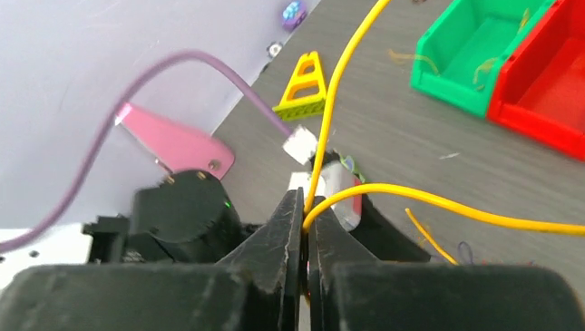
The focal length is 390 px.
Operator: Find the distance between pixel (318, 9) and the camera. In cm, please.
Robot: About 79.8 cm.
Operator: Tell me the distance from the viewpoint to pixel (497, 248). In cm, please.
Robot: About 42.5 cm.
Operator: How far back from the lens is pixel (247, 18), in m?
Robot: About 0.799 m.
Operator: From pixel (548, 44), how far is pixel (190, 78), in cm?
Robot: About 60.1 cm.
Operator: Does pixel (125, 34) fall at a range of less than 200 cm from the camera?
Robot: Yes.
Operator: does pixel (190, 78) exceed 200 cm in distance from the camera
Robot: No.
